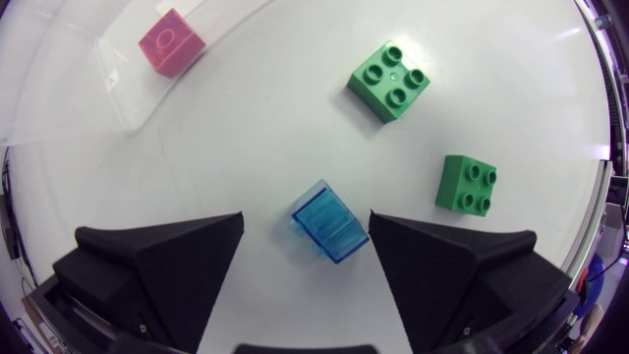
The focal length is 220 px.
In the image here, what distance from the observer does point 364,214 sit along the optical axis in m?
0.12

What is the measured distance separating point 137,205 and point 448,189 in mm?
207

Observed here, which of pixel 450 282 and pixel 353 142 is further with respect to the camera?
pixel 353 142

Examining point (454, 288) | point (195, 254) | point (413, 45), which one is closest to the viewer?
point (454, 288)

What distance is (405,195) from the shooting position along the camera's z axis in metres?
0.12

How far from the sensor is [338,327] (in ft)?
0.41

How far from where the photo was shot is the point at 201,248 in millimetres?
69

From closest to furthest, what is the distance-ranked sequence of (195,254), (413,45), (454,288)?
(454,288)
(195,254)
(413,45)

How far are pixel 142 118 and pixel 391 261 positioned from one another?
0.17 meters

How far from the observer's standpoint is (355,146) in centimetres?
12.0

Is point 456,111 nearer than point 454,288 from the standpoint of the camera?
No

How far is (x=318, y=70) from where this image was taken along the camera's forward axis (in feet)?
0.39

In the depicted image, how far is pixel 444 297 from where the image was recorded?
0.149 feet

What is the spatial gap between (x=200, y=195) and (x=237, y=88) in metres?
0.07

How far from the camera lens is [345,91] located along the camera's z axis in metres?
0.12

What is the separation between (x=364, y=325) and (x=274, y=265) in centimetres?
8.2

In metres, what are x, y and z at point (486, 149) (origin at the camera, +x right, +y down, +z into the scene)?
(0.127, -0.007, 0.117)

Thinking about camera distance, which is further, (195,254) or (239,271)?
(239,271)

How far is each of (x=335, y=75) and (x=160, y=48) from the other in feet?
0.34

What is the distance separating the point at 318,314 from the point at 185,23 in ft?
0.66

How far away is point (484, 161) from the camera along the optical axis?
0.12 meters

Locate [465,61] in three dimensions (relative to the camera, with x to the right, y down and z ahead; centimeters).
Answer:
(11.3, -7.0, 11.6)

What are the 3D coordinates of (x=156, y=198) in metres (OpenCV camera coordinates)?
(-0.101, 0.026, 0.126)
